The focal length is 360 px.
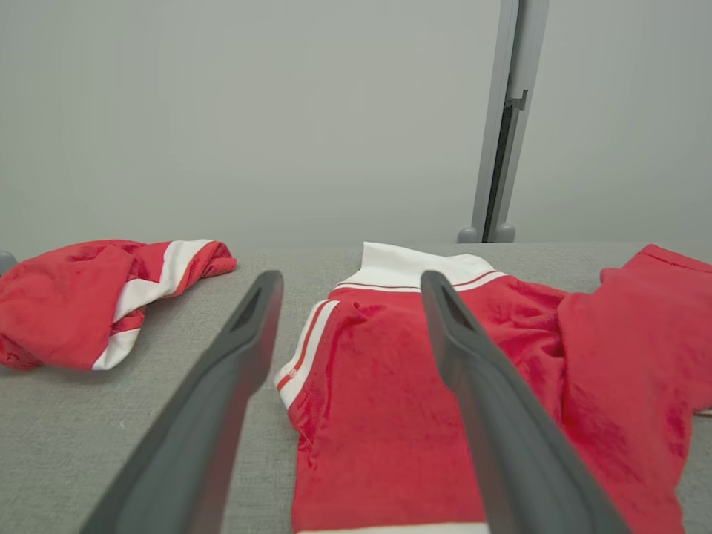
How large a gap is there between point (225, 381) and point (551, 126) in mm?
785

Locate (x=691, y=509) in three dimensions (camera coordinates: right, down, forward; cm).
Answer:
(16.6, 12.0, 16.2)

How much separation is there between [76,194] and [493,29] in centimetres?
82.5

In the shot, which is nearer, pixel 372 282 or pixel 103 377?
pixel 103 377

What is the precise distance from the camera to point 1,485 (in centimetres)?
18.7

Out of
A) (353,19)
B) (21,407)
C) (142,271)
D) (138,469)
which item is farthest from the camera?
(353,19)

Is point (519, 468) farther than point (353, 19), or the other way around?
point (353, 19)

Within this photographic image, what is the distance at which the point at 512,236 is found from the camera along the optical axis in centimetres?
79.3

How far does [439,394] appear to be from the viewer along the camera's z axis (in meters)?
0.203

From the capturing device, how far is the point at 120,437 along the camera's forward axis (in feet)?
0.701

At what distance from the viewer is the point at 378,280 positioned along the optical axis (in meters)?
0.345

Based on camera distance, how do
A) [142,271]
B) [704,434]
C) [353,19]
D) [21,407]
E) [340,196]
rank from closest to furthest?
[704,434] → [21,407] → [142,271] → [353,19] → [340,196]

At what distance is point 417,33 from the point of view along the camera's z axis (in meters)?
0.608

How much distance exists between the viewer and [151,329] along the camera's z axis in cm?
30.8

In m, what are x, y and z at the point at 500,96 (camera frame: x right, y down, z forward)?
(0.262, -0.307, 0.657)

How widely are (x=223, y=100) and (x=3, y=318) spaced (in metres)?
0.512

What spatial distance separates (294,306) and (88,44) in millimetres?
618

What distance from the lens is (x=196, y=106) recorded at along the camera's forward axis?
2.143ft

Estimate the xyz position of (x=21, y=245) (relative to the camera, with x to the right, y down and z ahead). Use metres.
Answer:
(-0.708, -0.045, 0.766)

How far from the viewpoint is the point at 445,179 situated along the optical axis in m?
0.724

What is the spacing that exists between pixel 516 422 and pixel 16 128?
916 mm

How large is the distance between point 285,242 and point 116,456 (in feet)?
1.958

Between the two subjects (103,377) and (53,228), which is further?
(53,228)
